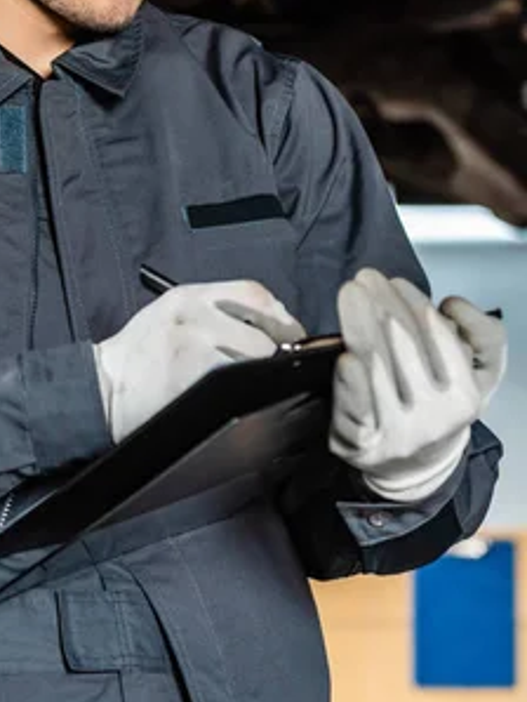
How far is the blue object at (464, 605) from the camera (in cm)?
749.3
